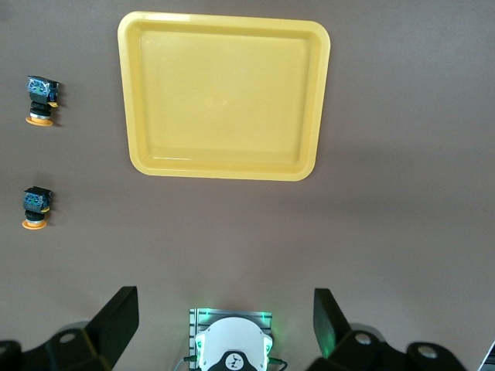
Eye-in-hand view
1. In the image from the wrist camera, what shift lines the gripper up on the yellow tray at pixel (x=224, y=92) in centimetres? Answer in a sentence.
In the plane perpendicular to the gripper's axis, the tool must move to align with the yellow tray by 2.9 centimetres to the left and 18.2 centimetres up.
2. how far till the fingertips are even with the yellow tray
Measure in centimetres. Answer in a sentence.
Along the gripper's pointing direction, the yellow tray lies ahead of the fingertips by 38.2 centimetres.
